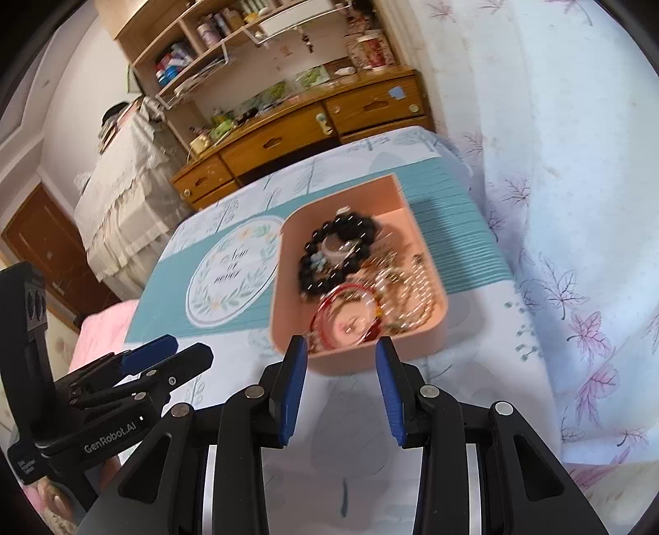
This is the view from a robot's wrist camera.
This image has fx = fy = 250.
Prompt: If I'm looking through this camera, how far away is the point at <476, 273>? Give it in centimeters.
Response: 19.7 cm

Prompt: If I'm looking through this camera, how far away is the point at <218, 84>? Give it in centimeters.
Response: 101.1 cm

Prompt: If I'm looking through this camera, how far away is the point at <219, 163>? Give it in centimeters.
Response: 92.9 cm

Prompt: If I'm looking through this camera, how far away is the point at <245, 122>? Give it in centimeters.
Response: 98.6 cm

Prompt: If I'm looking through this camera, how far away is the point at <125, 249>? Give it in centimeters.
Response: 121.4 cm

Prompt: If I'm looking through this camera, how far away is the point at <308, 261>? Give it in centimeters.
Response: 26.6 cm

